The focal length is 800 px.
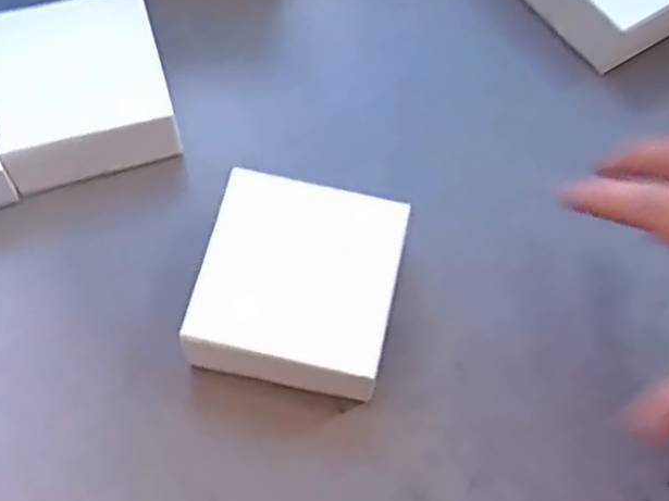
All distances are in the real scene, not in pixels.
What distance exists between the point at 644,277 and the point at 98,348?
0.273 m

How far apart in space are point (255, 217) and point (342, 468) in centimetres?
12.4

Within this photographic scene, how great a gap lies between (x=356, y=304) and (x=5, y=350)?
0.574 feet

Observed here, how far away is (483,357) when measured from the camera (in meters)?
0.404

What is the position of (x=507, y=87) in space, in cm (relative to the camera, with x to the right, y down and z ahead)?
(10.5, -9.9, 50.4)

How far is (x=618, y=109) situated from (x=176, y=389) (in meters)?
0.303

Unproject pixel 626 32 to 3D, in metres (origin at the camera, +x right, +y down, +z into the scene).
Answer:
(0.158, -0.118, 0.450)

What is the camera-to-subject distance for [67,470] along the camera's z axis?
360mm

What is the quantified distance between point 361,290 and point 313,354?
38 mm

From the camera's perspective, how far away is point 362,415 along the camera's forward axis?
1.246 ft

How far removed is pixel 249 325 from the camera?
1.182 feet

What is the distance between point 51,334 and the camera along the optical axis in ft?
1.293

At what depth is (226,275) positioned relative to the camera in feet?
1.210

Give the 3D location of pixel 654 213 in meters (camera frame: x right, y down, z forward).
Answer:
(0.125, -0.014, 0.323)

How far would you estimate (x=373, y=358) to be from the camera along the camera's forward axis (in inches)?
14.05

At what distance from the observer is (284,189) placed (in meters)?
0.392

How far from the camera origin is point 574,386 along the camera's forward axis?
0.388m

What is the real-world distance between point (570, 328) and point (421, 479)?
110mm
